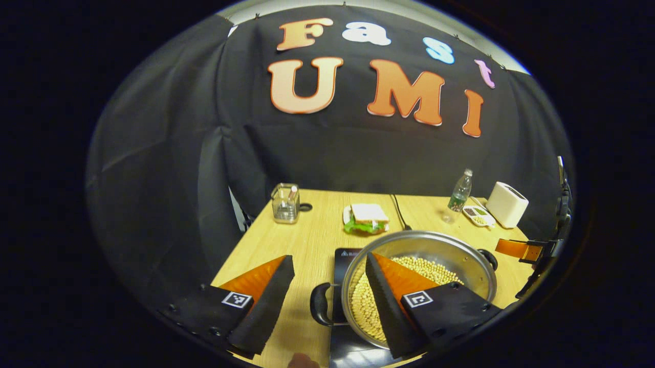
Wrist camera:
Operator: The spot at pixel (204, 120) or the spot at pixel (258, 196): which one is nearer the camera? Answer in JSON.
Robot: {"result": "spot at pixel (204, 120)"}
Operator: The spot at pixel (437, 157) or the spot at pixel (419, 249): which one is nearer the camera? Answer in JSON.
Robot: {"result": "spot at pixel (419, 249)"}
Operator: The spot at pixel (230, 264) or the spot at pixel (243, 125): which one is nearer the camera? Answer in JSON.
Robot: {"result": "spot at pixel (230, 264)"}
Operator: How distant is the spot at pixel (243, 125) from the spot at pixel (419, 249) in centimeters? Answer in JSON.
Robot: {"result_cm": 82.2}
Operator: What distance separates the spot at pixel (253, 129) from the camera in centimeters? Answer in JSON.
Robot: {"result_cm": 65.8}
Operator: Estimate, in the real 3D scene, the distance from the spot at pixel (230, 264) to the spot at pixel (204, 120). I need it in centimeters. Answer in JSON.
Robot: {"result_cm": 62.5}
